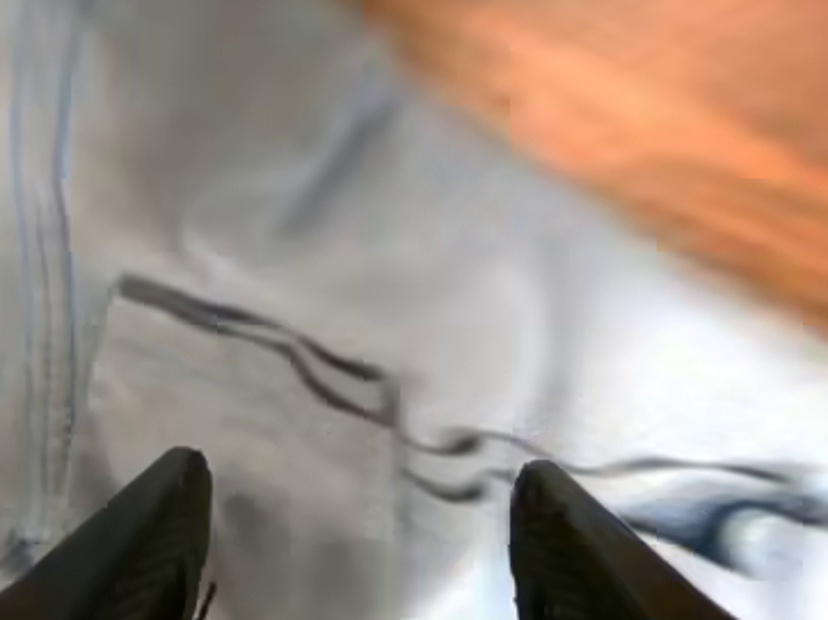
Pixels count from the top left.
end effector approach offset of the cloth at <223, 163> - 6.8 cm.
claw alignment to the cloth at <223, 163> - 2.8 cm to the left; 1.8 cm up.
